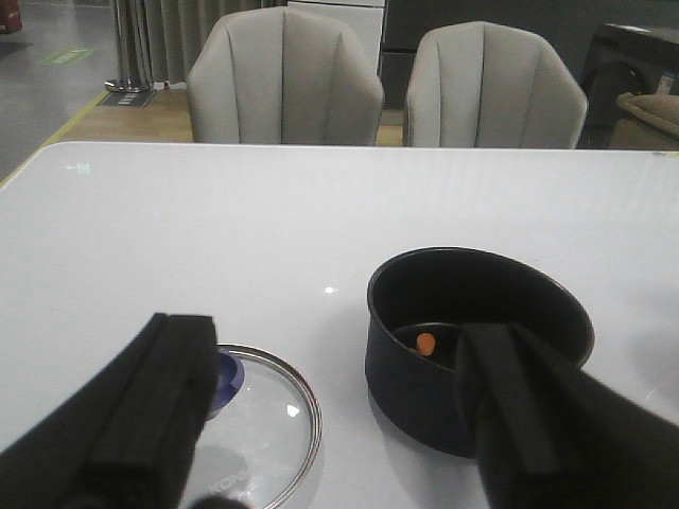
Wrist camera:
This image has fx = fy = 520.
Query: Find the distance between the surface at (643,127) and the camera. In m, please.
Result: 1.715m
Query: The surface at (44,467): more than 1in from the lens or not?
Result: Yes
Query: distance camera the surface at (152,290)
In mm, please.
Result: 539mm
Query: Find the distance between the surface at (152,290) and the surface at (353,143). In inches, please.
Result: 34.8in
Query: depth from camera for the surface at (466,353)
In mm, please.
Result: 105mm
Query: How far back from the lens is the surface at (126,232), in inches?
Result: 24.9in
